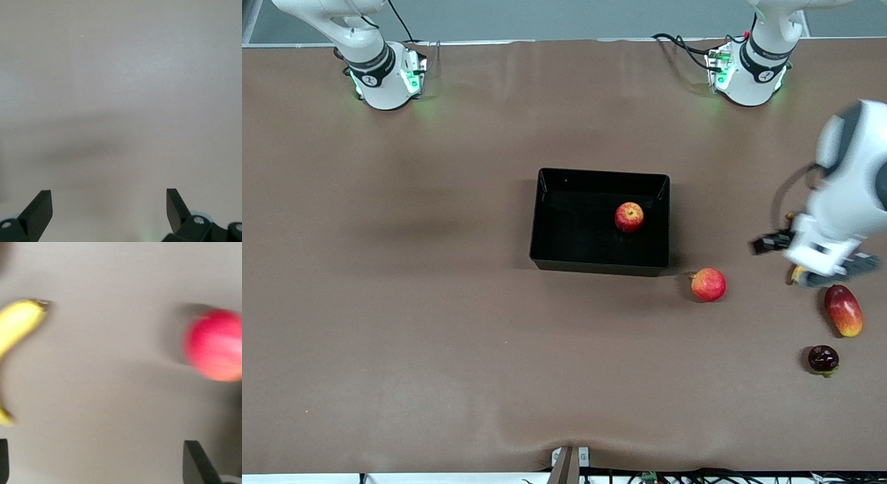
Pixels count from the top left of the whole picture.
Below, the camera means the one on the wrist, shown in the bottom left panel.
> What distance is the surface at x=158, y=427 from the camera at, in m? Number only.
0.418
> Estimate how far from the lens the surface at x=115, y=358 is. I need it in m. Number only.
0.389
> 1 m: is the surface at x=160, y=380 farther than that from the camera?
No
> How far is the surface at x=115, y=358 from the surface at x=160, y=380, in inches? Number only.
2.6
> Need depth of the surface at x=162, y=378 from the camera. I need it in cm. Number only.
39.3
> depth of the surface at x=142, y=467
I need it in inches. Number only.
17.5
